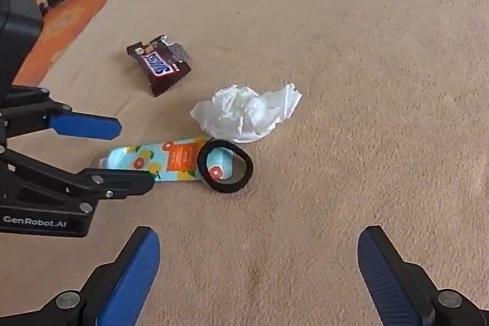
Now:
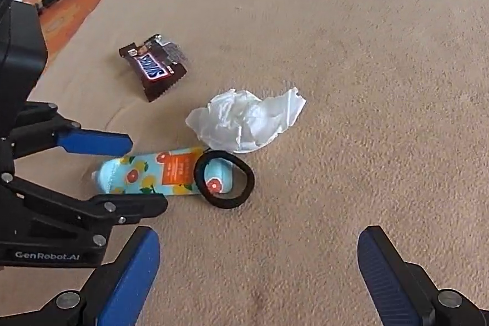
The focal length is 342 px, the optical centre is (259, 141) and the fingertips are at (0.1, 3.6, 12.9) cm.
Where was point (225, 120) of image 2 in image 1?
[228, 111]
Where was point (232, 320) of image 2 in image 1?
[230, 295]
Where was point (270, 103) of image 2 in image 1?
[269, 97]
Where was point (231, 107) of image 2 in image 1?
[233, 100]
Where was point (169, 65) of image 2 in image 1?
[174, 63]
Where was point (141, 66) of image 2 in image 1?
[147, 63]
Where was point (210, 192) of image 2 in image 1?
[211, 178]
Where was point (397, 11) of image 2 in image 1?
[388, 19]
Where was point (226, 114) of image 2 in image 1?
[229, 106]
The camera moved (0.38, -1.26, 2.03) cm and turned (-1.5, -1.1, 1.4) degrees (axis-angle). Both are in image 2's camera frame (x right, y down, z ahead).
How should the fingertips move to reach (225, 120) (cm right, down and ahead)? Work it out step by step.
Match in image 1: (228, 111)
Lens distortion: small
With the camera's turn undone = (228, 111) rotated by (1.5, 1.1, -1.4) degrees = (234, 103)
Disparity in y = 103 − 120 = -17 px
Pixels from centre = 103 − 141 = -38 px
Depth = (focal length × move down − pixels from centre × move ahead) / disparity = (342 × (-1.26) − (-38) × 2.03) / (-17) = (-430.92 − (-77.14)) / (-17) = -353.78 / (-17) = 20.8 cm
Right of the camera = (x − centre x) × depth / focal length = (225 − 259) × 20.8 / 342 = -2.1 cm
Down from the camera = (y − centre y) × depth / focal length = (120 − 141) × 20.8 / 342 = -1.3 cm
Offset = (right, down, depth) − fingertips = (-2.1, -1.3, 20.8) − (0.1, 3.6, 12.9) = (-2.2, -4.9, 7.9) cm
Would the fingertips close on that exact spot? no
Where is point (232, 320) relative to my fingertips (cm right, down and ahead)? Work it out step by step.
Match in image 1: (230, 295)
Lens distortion: too large to triangulate
Depth ≈ 17.2 cm
Right of the camera ≈ -1.5 cm
Down from the camera ≈ 9.9 cm
Offset = (right, down, depth) − fingertips = (-1.5, 9.9, 17.2) − (0.1, 3.6, 12.9) = (-1.6, 6.3, 4.3) cm
Would the fingertips close on that exact spot? no
